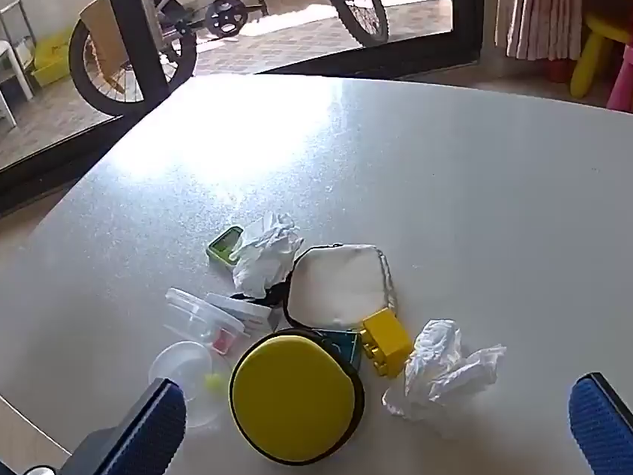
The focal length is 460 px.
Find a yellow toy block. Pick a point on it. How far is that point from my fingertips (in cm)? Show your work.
Where the fingertips would meet: at (379, 379), depth: about 12.9 cm
Yellow toy block: at (385, 340), depth: about 27.7 cm
Ahead = object depth - fingertip depth = 27.7 - 12.9 = 14.8 cm
Right of the fingertips: about 0.5 cm
Down from the fingertips: about 1.7 cm
Distance = sqrt(ahead^2 + right^2 + down^2) = sqrt(14.8^2 + 0.5^2 + 1.7^2) = 14.9 cm
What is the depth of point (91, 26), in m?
1.24
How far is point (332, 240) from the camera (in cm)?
38.5
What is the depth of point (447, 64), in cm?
154.6
